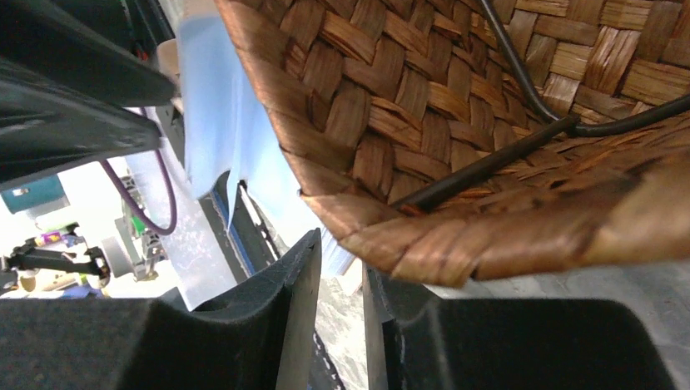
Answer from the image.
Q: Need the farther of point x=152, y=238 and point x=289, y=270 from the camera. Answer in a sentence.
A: I think point x=152, y=238.
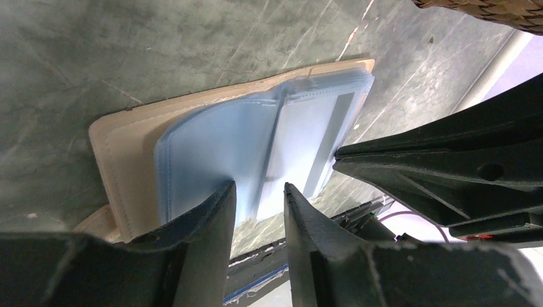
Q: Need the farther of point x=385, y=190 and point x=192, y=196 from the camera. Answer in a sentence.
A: I think point x=385, y=190.
